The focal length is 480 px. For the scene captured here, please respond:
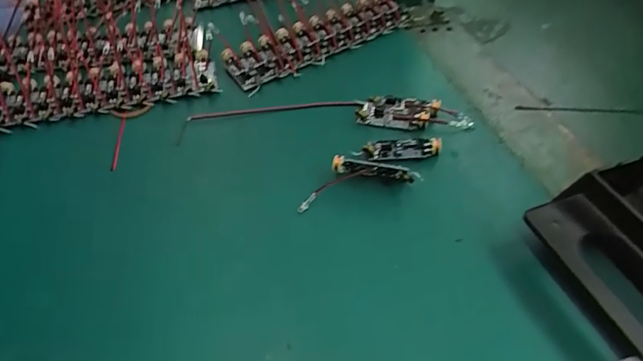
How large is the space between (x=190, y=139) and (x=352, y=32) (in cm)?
15.6

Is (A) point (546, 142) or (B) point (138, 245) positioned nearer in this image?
(A) point (546, 142)

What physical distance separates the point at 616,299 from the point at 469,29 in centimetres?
27.6

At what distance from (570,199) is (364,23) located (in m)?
0.222

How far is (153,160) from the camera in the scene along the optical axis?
0.344 meters

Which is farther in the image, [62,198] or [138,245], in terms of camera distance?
[138,245]

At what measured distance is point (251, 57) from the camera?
36.2cm

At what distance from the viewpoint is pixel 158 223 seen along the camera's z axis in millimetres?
405

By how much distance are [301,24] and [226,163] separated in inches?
5.11

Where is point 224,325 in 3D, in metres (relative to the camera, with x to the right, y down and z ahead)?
(-0.100, 0.149, 0.495)

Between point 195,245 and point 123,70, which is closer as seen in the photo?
point 123,70

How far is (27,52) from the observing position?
0.381 metres

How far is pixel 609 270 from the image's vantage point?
22.1cm

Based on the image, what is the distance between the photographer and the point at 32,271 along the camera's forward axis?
43.1 centimetres

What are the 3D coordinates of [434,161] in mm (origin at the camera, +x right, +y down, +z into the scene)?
(68, -11, 290)

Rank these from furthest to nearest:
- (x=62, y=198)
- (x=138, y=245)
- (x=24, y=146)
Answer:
(x=138, y=245) > (x=62, y=198) > (x=24, y=146)

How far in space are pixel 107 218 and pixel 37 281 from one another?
0.109m

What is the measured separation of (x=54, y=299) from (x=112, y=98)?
230 mm

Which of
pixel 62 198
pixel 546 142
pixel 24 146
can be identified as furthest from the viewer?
pixel 62 198

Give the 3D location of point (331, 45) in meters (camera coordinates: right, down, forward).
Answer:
(0.008, -0.105, 0.374)

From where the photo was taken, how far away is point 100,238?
1.356 feet

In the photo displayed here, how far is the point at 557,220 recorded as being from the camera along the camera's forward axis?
0.774 feet

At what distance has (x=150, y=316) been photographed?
48.2cm
